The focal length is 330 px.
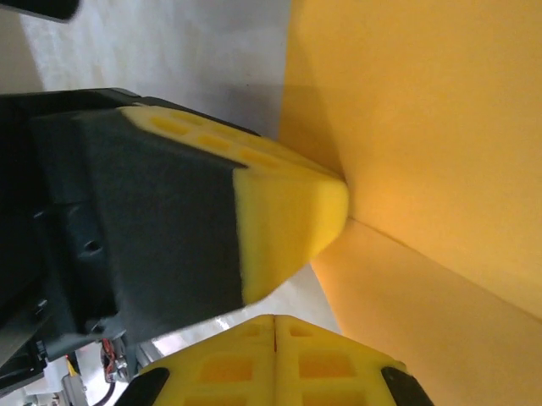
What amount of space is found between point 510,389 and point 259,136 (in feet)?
0.314

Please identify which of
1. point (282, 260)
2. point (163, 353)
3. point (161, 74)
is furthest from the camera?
point (163, 353)

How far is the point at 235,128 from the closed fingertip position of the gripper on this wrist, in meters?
0.062

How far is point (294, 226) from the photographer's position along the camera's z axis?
0.082 metres

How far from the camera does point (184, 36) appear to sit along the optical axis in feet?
0.458

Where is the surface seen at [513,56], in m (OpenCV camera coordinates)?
(0.046, -0.029, 0.063)

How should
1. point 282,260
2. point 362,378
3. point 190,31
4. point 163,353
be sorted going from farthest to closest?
point 163,353
point 190,31
point 282,260
point 362,378

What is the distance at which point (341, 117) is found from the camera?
0.307 ft

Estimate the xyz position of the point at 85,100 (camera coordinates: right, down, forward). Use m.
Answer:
(-0.051, -0.029, 0.091)

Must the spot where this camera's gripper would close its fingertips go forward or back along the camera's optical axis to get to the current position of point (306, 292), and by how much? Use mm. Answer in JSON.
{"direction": "forward", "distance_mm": 30}

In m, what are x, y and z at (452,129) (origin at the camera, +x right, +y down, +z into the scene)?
(0.040, -0.017, 0.073)

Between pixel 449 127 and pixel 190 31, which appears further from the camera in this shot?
pixel 190 31

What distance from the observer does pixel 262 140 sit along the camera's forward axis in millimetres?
107

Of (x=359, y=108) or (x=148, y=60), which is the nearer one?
(x=359, y=108)

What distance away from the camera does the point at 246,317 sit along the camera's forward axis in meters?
0.159

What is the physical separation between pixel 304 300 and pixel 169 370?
70 mm

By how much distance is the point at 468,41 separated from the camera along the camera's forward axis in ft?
0.220

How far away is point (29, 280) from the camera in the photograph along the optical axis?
7.9 centimetres

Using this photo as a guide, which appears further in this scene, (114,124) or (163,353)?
(163,353)

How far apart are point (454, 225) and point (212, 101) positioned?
0.332 feet

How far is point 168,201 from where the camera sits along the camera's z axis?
2.79 inches

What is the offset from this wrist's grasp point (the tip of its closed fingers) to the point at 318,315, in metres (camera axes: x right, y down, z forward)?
(0.017, 0.005, 0.029)

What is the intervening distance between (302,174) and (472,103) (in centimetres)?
4.0

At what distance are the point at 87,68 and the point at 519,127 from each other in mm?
264

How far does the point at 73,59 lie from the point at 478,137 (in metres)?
0.290

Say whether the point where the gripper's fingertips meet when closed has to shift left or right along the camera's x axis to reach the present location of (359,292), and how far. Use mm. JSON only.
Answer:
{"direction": "right", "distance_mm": 27}

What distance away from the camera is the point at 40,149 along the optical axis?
0.236 feet
